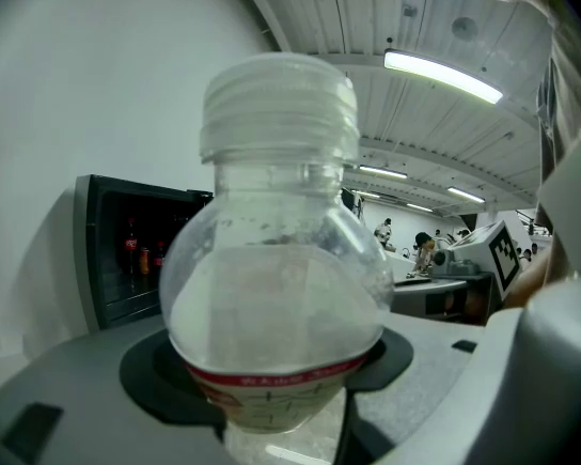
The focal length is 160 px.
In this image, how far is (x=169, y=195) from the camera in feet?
1.28

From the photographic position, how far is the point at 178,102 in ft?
1.98

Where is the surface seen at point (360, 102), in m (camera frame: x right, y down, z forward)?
(1.089, -1.929, 1.938)

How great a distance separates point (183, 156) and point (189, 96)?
36.8cm

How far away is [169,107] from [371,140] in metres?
3.54

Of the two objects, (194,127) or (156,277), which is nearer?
(156,277)

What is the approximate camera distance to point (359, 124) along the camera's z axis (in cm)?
254.8

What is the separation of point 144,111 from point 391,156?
425.7cm

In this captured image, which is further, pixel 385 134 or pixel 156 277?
pixel 385 134

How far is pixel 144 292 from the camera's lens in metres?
0.45

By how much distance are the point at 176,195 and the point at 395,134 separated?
3522 millimetres

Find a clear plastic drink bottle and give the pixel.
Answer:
(275,268)

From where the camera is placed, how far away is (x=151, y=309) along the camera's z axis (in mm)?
461

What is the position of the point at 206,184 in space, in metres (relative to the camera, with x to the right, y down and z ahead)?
(-0.579, -0.337, 1.004)

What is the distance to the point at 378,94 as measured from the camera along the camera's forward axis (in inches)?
65.54

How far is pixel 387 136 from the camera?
8.647ft

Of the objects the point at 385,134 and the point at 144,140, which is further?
the point at 385,134

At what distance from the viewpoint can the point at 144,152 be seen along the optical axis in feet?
1.76
